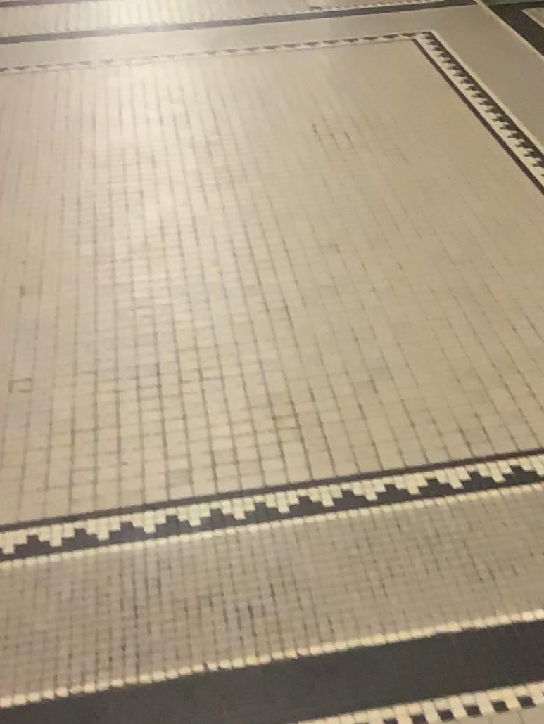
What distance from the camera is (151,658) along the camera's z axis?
173cm

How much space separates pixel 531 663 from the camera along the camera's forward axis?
5.41 feet

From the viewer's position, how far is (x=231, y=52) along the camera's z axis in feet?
14.3

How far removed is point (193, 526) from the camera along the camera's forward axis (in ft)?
6.55

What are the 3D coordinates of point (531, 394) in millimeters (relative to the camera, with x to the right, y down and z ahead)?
(529, 67, 2248)

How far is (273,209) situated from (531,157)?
83cm

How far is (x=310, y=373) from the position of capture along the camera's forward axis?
2377 mm

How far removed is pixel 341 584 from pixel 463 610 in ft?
0.68

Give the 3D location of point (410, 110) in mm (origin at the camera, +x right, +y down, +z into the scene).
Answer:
(464, -846, 3712)

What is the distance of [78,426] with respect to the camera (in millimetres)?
2272

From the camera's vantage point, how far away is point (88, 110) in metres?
3.90

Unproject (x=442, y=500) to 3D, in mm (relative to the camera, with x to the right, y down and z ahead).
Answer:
(308, 250, 2005)

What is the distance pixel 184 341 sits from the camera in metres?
2.52

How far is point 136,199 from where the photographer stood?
321 centimetres

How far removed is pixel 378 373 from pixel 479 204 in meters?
0.90
